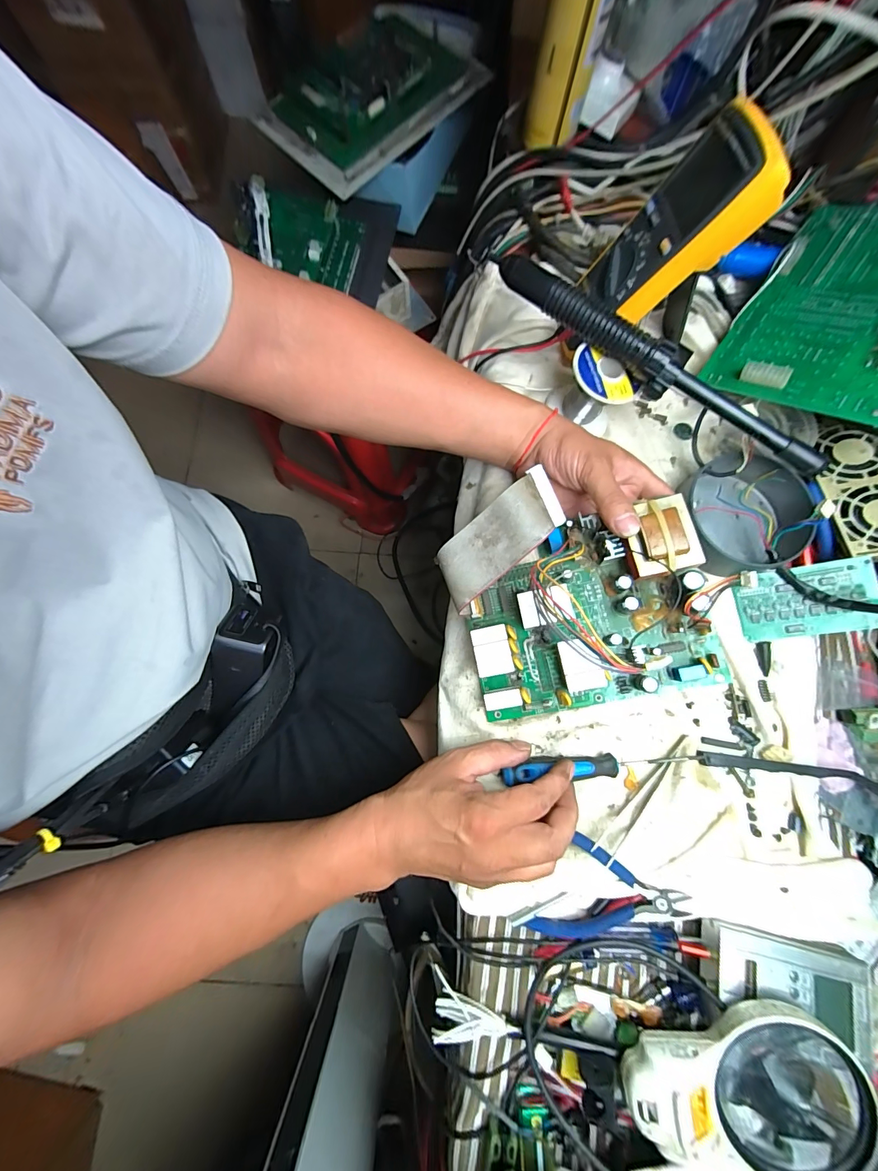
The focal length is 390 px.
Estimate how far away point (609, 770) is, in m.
0.314
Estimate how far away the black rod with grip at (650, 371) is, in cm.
32.3
